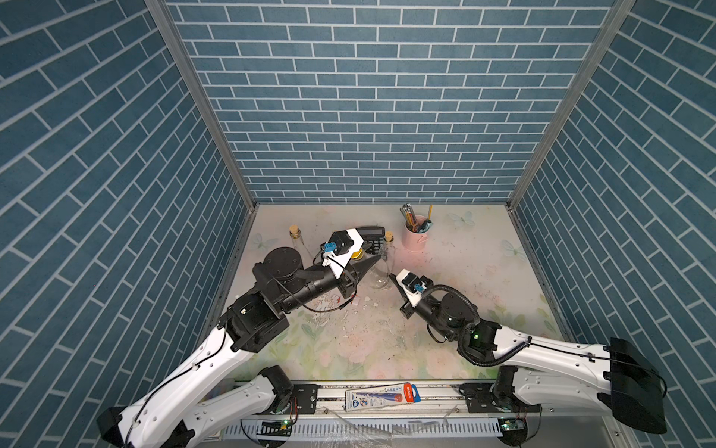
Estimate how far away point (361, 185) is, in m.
1.191
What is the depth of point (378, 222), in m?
1.172
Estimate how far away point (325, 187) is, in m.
1.216
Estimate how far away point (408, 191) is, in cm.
122.4
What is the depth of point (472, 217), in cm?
120.4
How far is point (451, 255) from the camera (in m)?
1.074
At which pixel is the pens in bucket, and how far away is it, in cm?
(406, 210), 97.0 cm
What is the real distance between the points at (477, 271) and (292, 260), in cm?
79.3
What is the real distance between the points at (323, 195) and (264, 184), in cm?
25.9
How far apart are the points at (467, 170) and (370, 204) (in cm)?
44.1
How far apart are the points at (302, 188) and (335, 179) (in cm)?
15.8
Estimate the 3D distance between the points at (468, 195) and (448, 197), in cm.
8.9
